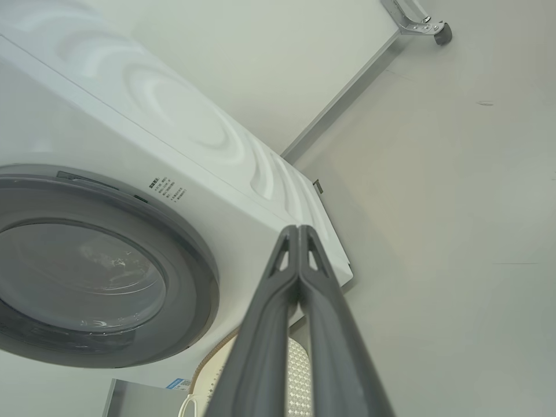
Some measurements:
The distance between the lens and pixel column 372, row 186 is 743 mm.
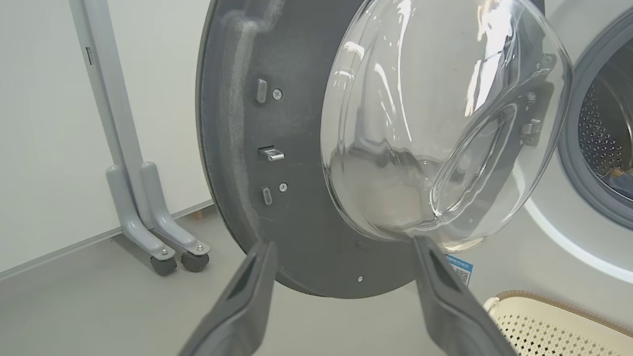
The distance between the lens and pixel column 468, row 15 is 277 mm.
